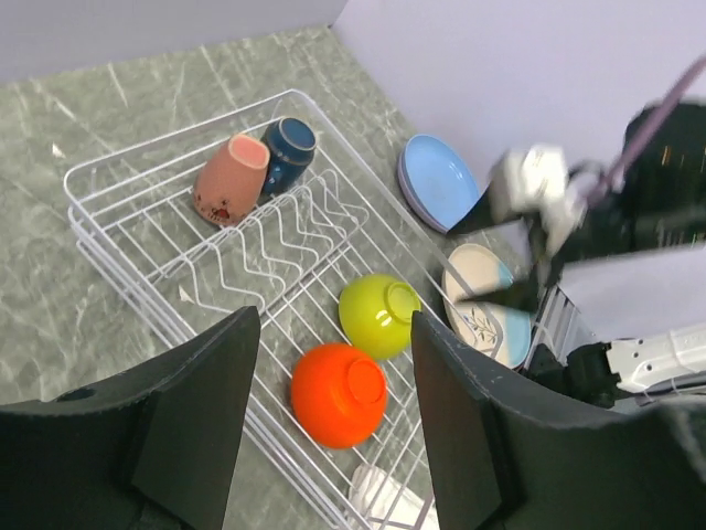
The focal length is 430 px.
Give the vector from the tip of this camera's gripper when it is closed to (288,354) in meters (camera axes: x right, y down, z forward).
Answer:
(-0.066, 0.081, 0.341)

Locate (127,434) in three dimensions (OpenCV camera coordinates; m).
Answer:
(-0.034, 0.025, 0.065)

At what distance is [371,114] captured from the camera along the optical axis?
0.80 metres

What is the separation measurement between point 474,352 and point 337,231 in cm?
52.2

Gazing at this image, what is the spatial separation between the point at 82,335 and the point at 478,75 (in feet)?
2.44

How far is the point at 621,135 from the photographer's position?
71.5 cm

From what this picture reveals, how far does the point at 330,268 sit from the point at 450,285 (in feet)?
0.64

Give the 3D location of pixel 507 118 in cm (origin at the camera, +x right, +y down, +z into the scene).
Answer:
(29.0, -27.6, 79.6)

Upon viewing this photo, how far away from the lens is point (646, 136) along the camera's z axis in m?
0.28

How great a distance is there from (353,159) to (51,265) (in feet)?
1.51

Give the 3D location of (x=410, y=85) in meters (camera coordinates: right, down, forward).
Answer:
(0.119, -0.364, 0.860)

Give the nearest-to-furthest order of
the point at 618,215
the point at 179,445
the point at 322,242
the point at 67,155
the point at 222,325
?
1. the point at 179,445
2. the point at 222,325
3. the point at 618,215
4. the point at 67,155
5. the point at 322,242

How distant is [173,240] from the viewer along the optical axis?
47.1 centimetres

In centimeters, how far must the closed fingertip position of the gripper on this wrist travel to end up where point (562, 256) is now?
25.5

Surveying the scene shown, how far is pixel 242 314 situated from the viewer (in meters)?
0.14

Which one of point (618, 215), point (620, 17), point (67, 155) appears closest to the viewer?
point (618, 215)

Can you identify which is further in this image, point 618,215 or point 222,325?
point 618,215

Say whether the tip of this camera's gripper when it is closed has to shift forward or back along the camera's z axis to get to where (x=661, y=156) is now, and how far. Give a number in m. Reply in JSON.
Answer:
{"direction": "forward", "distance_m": 0.127}

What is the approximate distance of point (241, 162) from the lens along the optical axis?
0.42 meters

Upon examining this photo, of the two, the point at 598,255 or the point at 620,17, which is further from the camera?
the point at 620,17

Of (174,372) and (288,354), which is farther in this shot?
(288,354)

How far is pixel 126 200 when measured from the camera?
46.0 cm

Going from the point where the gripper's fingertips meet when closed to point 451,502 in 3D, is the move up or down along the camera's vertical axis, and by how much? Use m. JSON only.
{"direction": "down", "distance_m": 0.033}

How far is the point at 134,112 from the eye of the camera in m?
0.51

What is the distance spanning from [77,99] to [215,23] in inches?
9.34

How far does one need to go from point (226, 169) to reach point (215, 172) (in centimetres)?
1.6

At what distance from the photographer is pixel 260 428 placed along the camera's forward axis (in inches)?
17.10
